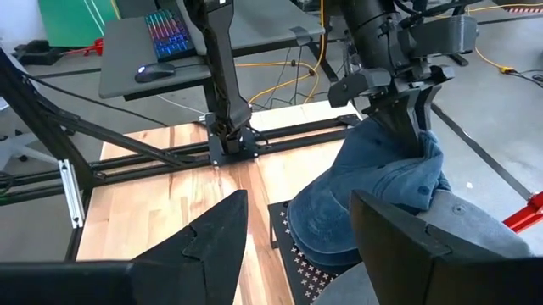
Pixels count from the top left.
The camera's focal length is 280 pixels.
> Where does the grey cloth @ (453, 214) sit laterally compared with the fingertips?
Close to 0.140 metres to the right.
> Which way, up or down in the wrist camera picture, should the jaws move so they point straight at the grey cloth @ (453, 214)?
Nudge it down.
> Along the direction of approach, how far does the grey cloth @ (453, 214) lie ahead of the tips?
0.104 metres in the pointing direction.
